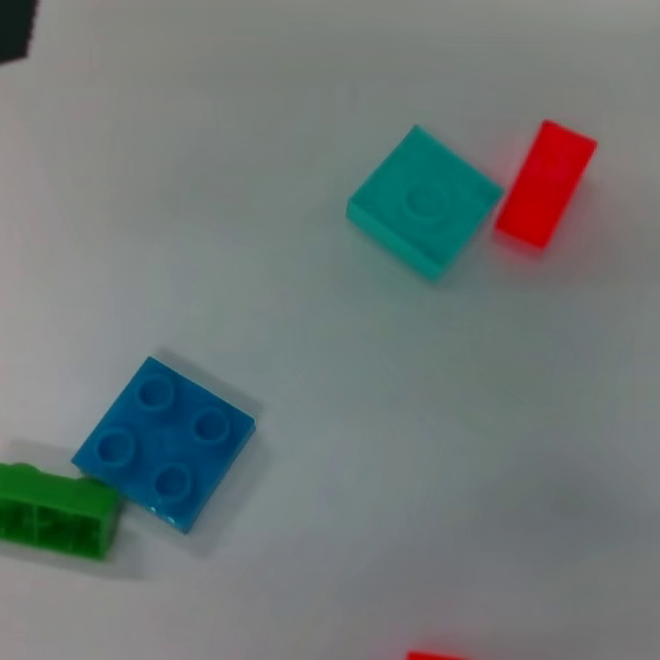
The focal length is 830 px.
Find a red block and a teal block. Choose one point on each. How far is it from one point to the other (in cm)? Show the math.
Red block: pixel (549, 183), depth ≈ 22.3 cm
Teal block: pixel (425, 202), depth ≈ 22.3 cm
Difference across the image ≈ 3.3 cm
Depth difference = 22.3 − 22.3 = 0.0 cm
Total distance = √(difference across the image² + depth difference²) = √(3.3² + 0.0²) = 3.3 cm
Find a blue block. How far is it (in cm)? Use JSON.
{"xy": [168, 442], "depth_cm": 19.6}
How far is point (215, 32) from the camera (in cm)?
24.6
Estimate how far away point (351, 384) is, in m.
0.216
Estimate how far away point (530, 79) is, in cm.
25.4
